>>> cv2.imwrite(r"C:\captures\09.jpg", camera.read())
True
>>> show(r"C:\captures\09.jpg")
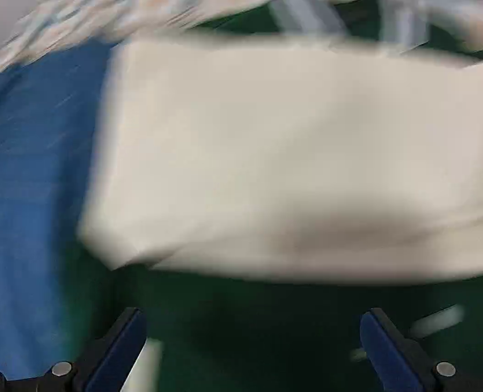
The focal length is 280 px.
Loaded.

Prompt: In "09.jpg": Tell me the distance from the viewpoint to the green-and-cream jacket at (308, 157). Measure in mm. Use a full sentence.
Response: The green-and-cream jacket at (308, 157) is at a depth of 188 millimeters.

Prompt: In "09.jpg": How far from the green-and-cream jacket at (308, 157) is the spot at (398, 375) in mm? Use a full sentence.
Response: The segment joining the spot at (398, 375) and the green-and-cream jacket at (308, 157) has a length of 147 millimeters.

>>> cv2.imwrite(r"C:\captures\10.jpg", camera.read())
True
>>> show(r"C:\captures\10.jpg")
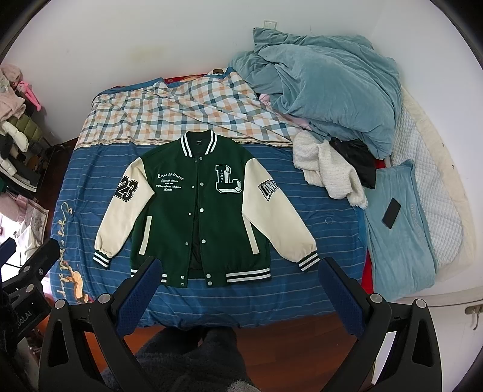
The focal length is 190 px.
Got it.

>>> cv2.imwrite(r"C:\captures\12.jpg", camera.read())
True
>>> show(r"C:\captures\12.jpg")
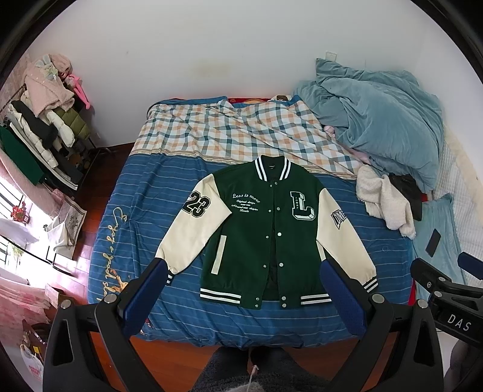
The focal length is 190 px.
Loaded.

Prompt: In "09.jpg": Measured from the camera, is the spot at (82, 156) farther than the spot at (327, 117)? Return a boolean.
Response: true

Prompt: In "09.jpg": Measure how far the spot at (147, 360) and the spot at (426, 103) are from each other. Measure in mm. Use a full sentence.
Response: The segment joining the spot at (147, 360) and the spot at (426, 103) has a length of 300 millimeters.

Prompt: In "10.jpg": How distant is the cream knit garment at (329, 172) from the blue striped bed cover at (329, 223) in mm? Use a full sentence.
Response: The straight-line distance between the blue striped bed cover at (329, 223) and the cream knit garment at (329, 172) is 187 millimeters.

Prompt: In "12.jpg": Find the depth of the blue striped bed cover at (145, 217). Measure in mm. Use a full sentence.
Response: The z-distance from the camera to the blue striped bed cover at (145, 217) is 664 millimeters.

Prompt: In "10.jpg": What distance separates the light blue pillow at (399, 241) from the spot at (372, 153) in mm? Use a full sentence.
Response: The light blue pillow at (399, 241) and the spot at (372, 153) are 420 millimeters apart.

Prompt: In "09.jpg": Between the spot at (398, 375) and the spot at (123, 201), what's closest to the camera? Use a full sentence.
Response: Of the spot at (398, 375) and the spot at (123, 201), nearest the camera position is the spot at (398, 375).

